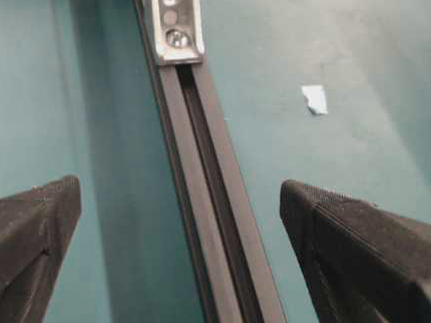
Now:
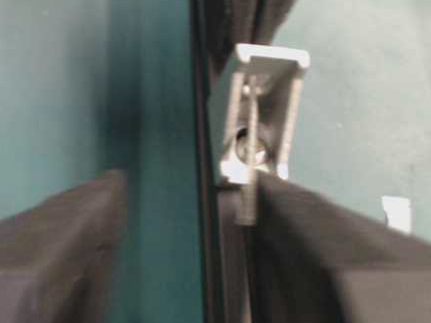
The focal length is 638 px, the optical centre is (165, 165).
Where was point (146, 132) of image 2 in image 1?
[114, 72]
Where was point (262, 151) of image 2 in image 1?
[184, 38]
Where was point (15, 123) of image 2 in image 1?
[18, 80]
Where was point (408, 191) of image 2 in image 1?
[321, 80]
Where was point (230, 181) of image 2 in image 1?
[165, 58]
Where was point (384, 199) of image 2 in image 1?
[303, 88]
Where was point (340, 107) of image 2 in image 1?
[259, 37]
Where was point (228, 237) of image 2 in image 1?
on the gripper
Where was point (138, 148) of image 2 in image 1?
[110, 82]
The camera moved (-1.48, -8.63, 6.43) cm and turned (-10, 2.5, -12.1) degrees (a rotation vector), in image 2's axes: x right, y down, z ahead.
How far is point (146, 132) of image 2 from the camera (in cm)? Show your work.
Match in image 1: (114, 72)
Lens distortion: small
With the camera's turn undone = (114, 72) rotated by (10, -2.5, 12.1) degrees = (117, -58)
Shift in y = -58 - 132 = -190 px
Pixels from centre = -58 - 165 = -223 px
Depth = (focal length * move down - pixels from centre * move ahead) / shift = (638 * (-8.63) - (-223) * 6.43) / (-190) = (-5505.94 - (-1433.89)) / (-190) = -4072.05 / (-190) = 21.4 cm
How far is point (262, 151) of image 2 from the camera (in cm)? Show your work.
Match in image 1: (184, 38)
Lens distortion: small
With the camera's turn undone = (184, 38) rotated by (10, -2.5, 12.1) degrees = (196, -78)
Shift in y = -78 - 151 = -229 px
Pixels from centre = -78 - 165 = -243 px
Depth = (focal length * move down - pixels from centre * move ahead) / shift = (638 * (-8.63) - (-243) * 6.43) / (-229) = (-5505.94 - (-1562.49)) / (-229) = -3943.45 / (-229) = 17.2 cm
